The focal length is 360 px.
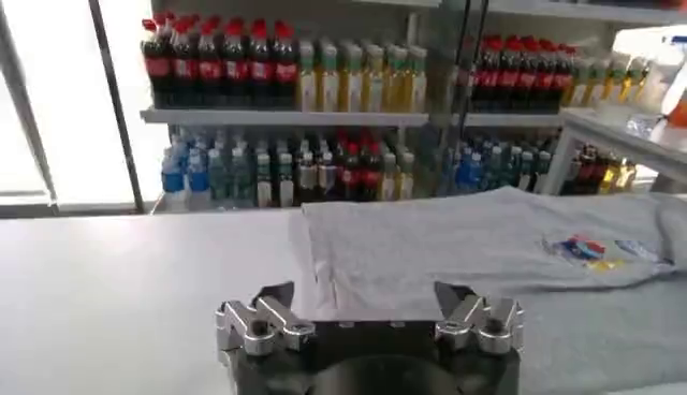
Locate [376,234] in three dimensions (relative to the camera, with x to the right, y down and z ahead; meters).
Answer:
(0.034, 0.035, 0.383)

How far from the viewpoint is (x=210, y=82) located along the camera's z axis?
3.383 feet

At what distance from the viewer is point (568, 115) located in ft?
3.501

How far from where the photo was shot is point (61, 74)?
1.506 m

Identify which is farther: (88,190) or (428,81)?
(88,190)

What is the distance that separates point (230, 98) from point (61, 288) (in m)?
0.879

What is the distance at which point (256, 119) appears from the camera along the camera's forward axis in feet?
3.540

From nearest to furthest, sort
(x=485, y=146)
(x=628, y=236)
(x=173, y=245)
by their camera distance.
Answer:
(x=173, y=245) → (x=628, y=236) → (x=485, y=146)

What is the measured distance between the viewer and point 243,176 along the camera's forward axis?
3.809ft

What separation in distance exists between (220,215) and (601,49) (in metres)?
1.886

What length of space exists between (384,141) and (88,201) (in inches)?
59.98

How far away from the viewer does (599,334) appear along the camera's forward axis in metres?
0.278

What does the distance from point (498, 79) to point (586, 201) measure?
33.00 inches

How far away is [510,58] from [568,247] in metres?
1.007

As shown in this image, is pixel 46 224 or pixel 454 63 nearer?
pixel 46 224

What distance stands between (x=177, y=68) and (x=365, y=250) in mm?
915

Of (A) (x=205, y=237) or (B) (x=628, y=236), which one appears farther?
(B) (x=628, y=236)

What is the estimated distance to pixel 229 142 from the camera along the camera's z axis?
121.5 cm

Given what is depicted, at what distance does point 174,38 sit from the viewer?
99.3 centimetres

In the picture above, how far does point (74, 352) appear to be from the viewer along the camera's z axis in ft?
0.770

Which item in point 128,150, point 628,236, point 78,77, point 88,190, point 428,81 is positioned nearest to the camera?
point 628,236

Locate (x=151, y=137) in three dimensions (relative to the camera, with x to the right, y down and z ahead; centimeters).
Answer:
(-85.4, -28.4, 155.9)

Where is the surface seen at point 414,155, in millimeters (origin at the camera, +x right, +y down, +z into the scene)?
(262, -176, 1327)
